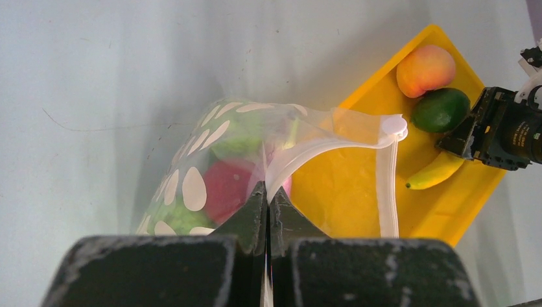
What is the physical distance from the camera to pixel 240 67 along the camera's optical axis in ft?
1.292

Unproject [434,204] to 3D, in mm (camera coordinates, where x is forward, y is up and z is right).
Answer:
(437, -80, 258)

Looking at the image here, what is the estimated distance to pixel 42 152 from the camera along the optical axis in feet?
1.019

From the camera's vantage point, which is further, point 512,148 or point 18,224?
point 512,148

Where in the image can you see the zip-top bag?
(210, 134)

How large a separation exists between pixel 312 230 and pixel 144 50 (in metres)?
0.362

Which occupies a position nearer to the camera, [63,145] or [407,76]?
[63,145]

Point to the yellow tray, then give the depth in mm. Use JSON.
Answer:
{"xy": [378, 95], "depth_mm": 448}

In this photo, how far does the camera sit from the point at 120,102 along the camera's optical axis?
1.123 ft

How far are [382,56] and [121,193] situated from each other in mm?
443

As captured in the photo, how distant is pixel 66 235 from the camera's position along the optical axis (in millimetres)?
304

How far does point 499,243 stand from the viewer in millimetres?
474

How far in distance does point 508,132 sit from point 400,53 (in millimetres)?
174

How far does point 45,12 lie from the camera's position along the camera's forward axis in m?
0.335

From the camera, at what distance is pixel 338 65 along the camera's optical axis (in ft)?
1.445

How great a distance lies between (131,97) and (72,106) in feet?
0.211

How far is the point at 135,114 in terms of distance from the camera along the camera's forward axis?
0.345 metres

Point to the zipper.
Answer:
(386, 185)

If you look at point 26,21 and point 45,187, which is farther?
point 26,21

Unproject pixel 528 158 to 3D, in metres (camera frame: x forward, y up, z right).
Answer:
(0.330, -0.005, 0.309)

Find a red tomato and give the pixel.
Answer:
(223, 185)
